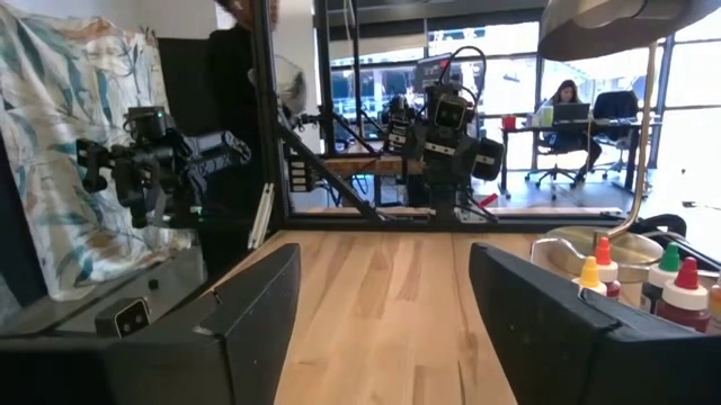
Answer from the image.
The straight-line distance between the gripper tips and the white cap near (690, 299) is 0.32 m.
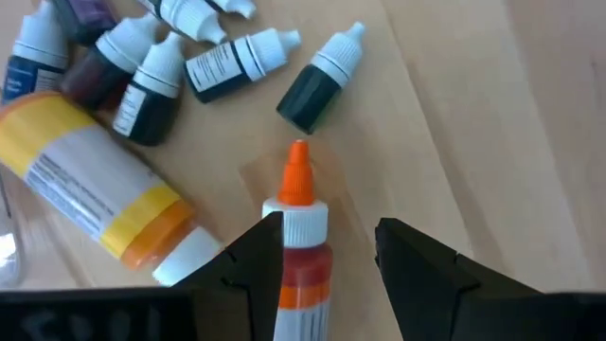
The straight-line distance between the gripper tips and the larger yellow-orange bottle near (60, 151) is 0.11 m.
